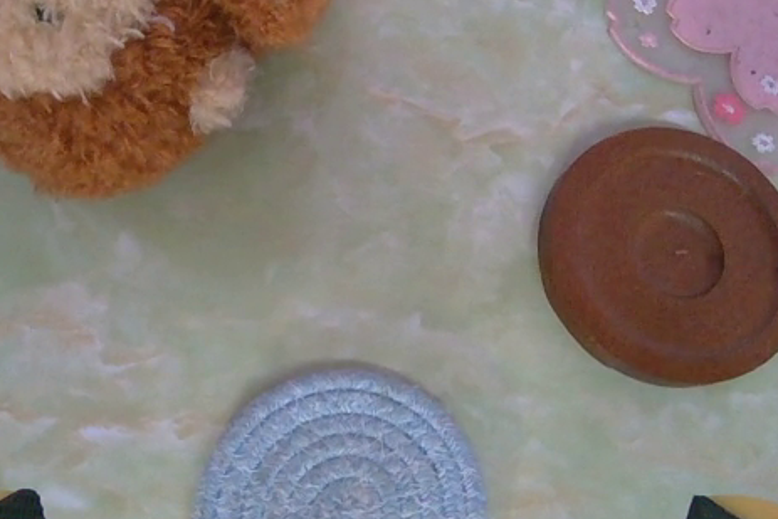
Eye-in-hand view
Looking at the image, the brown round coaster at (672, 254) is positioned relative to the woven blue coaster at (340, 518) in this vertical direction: up.
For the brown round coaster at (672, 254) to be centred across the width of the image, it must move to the left.
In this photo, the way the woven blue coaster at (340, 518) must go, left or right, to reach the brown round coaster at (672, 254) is right.
